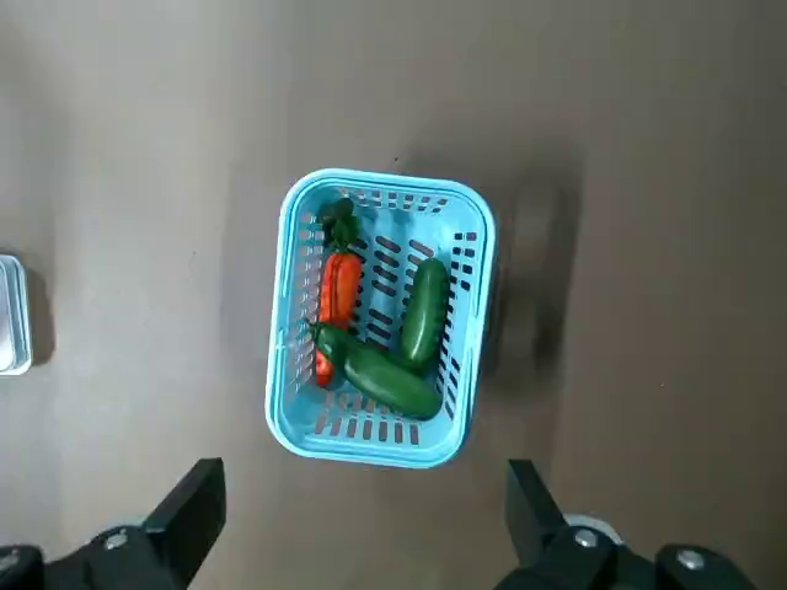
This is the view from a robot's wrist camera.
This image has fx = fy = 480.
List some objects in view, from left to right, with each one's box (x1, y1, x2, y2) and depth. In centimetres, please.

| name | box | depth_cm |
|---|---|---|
| blue plastic basket | [266, 170, 496, 468] | 58.3 |
| green cucumber | [312, 323, 441, 419] | 53.2 |
| orange carrot | [315, 251, 363, 387] | 55.1 |
| green cucumber | [400, 258, 449, 372] | 55.4 |

